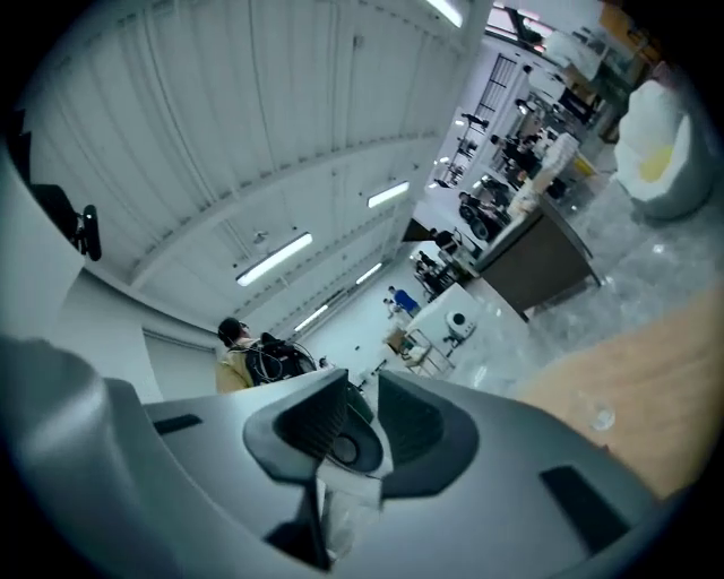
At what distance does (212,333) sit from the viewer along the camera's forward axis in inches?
85.12

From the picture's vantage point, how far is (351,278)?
4.397m

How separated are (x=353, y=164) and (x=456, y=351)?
9.004 ft

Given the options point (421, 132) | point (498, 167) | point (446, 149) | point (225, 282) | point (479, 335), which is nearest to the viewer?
point (479, 335)

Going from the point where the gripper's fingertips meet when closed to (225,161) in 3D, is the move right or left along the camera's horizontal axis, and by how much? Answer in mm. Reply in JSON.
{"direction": "left", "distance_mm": 1135}

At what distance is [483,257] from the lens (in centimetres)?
119.3

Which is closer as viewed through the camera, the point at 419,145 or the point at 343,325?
the point at 419,145

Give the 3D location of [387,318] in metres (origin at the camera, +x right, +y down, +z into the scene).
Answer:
(0.610, 0.859, 4.314)

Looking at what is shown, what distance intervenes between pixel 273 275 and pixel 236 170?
175.9cm

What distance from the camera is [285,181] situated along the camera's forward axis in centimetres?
143.6

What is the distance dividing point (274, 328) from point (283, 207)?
9.694 ft

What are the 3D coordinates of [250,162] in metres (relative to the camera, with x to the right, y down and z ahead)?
(-1.012, -1.099, 1.171)

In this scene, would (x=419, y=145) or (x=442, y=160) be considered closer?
(x=419, y=145)

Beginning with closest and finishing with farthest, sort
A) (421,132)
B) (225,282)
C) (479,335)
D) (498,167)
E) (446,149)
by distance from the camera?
(479,335) → (225,282) → (421,132) → (498,167) → (446,149)

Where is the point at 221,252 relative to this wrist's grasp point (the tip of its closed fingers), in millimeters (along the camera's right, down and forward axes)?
(-1607, -418, 1489)

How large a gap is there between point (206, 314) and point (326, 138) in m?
2.809

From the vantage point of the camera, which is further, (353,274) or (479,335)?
(353,274)

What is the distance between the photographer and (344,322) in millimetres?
4216

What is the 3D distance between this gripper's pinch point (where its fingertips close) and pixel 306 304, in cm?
424.4

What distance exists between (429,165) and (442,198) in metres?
0.858

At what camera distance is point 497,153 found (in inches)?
101.84

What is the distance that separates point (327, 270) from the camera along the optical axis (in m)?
3.722

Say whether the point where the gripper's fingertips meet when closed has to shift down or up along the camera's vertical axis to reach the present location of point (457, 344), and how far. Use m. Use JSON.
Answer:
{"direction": "down", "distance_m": 0.659}

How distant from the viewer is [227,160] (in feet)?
3.299

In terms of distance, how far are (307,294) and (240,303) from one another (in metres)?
1.568

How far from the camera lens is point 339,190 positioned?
2.347 metres

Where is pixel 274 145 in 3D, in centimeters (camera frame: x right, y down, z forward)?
(-82.1, -128.5, 120.7)
